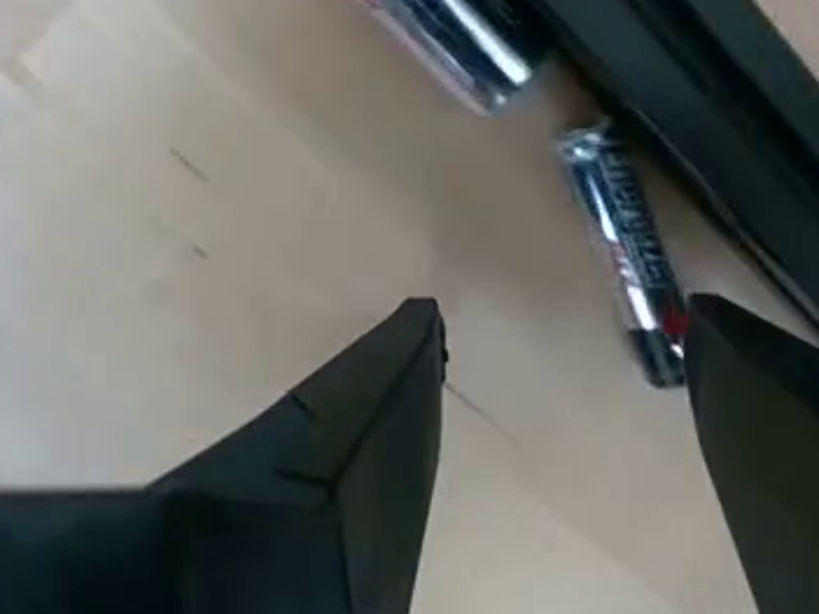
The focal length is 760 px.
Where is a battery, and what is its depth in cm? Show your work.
Position in the image: (603, 176)
Opposite edges: (584, 128), (681, 384)
Size in the image = sqrt((681 - 584)**2 + (384 - 128)**2) = 274 px
Physical size ~ 4.3 cm
Distance from the camera = focal length * physical size / size in the image = 760 * 4.3 / 274 = 11.9 cm
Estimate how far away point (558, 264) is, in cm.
11.7
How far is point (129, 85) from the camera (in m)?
0.10
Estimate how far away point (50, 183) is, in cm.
9.9
